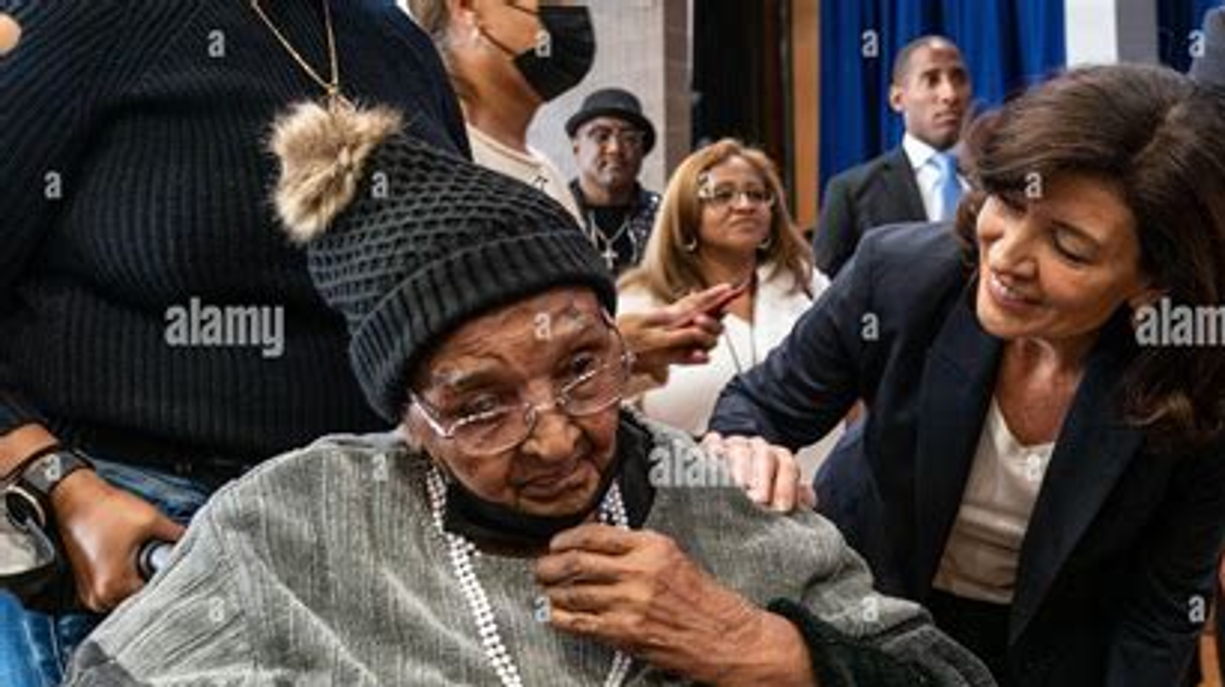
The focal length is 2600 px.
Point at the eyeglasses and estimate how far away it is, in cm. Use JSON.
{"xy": [521, 416], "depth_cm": 166.0}
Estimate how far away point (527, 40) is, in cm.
195.6
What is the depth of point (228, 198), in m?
1.766
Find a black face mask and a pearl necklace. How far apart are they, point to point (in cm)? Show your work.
Black face mask: at (551, 527), depth ≈ 170.8 cm
Pearl necklace: at (494, 634), depth ≈ 169.6 cm
Difference across the image ≈ 7.9 cm
Depth difference = 170.8 - 169.6 = 1.2 cm
Straight-line distance = √(difference across the image² + depth difference²) = √(7.9² + 1.2²) = 8.0 cm
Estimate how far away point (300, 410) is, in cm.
182.0
